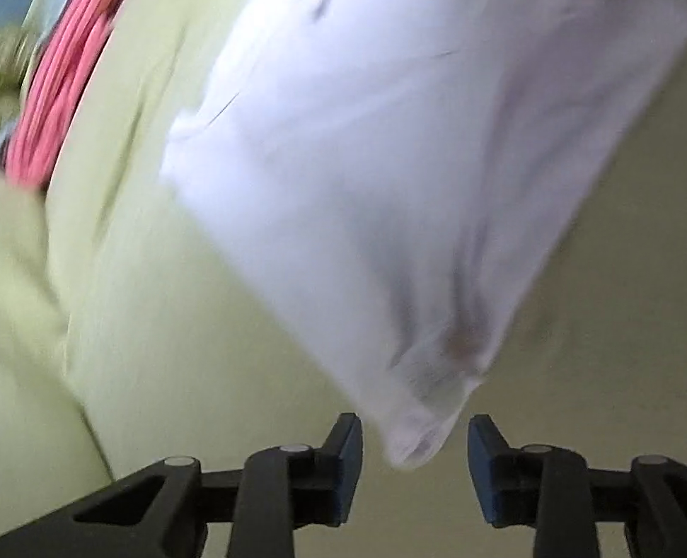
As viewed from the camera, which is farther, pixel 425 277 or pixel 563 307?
pixel 425 277

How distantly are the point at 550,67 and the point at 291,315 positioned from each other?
206mm

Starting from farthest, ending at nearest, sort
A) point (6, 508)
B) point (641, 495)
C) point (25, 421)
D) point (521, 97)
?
point (25, 421) → point (6, 508) → point (521, 97) → point (641, 495)

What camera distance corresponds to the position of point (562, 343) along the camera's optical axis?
0.649 feet

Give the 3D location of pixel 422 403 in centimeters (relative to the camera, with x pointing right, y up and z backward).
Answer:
(3.7, -5.8, -24.0)

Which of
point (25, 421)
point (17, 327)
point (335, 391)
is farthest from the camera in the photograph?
point (17, 327)

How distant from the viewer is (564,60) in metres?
0.215

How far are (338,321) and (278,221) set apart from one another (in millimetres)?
97

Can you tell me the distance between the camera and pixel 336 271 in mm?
299

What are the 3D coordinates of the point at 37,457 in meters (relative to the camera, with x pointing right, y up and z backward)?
(-0.292, -0.160, -0.410)

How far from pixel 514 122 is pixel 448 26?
3.51 inches

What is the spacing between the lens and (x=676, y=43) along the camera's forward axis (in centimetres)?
17.5

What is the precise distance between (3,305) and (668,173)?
2.112 feet

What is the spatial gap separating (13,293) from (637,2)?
0.665m

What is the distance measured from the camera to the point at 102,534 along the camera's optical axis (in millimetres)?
65

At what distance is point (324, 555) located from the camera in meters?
0.275

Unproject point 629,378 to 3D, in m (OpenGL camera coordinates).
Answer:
(0.106, -0.037, -0.174)

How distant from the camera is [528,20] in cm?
23.4

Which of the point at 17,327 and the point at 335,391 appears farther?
the point at 17,327

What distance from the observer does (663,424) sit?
0.160m

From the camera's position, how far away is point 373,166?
29.5cm

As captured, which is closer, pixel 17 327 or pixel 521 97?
pixel 521 97

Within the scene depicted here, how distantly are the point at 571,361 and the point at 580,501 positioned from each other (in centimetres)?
12.8
